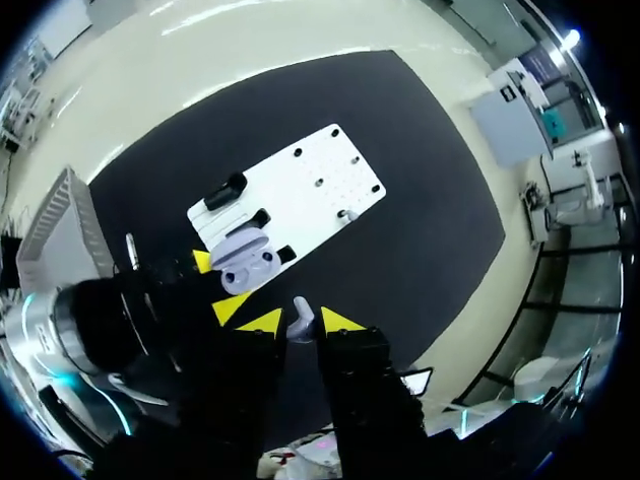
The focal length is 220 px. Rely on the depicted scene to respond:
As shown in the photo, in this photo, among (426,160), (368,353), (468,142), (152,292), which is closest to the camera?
(368,353)

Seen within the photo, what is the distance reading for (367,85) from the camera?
385 millimetres

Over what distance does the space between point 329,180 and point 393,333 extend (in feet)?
0.977

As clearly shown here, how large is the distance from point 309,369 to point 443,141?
0.576 m

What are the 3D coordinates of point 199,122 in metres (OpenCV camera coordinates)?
(-0.208, -0.206, 0.291)

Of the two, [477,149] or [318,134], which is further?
[477,149]

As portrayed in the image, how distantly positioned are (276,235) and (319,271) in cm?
8.4

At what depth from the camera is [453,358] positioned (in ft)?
3.828

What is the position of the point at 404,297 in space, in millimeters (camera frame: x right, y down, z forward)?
(157, 107, 367)

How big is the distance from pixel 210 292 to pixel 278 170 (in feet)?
0.728

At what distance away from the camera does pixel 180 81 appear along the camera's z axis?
3.041ft

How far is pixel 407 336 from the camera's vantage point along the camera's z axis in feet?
1.201

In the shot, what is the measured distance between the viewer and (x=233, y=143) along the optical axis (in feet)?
1.002

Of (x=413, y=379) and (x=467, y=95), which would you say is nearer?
(x=413, y=379)

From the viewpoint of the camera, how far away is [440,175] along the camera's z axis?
414 millimetres

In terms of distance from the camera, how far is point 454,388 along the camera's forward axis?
3.848 ft

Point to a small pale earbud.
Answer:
(303, 314)

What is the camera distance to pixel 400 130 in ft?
1.293
